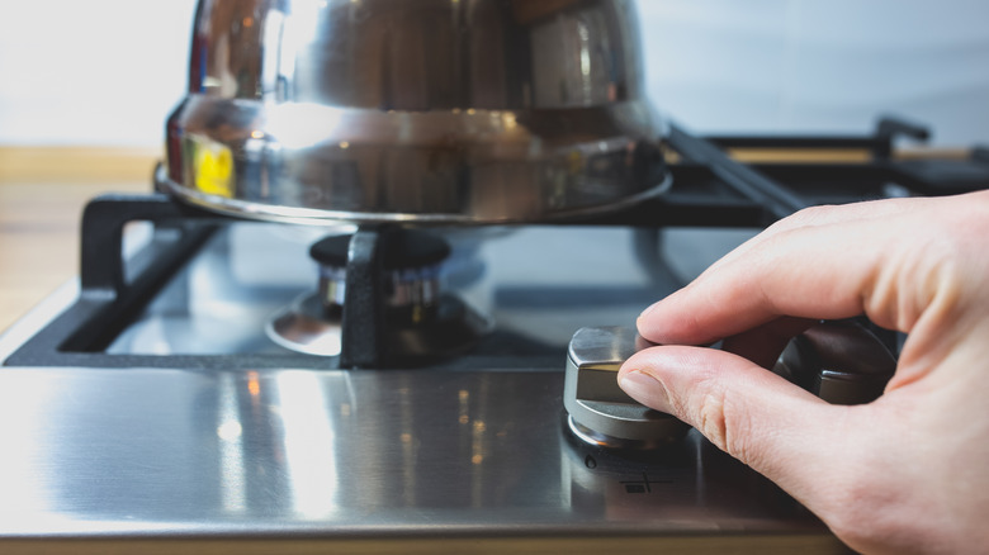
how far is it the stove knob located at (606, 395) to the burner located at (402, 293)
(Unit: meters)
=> 0.153 m.
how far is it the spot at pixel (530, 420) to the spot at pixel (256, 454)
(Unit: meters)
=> 0.089 m.
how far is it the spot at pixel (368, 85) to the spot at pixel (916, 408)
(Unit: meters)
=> 0.232 m.
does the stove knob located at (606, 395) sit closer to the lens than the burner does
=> Yes.
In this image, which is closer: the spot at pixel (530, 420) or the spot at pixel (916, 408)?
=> The spot at pixel (916, 408).
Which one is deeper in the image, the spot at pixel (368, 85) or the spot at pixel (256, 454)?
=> The spot at pixel (368, 85).
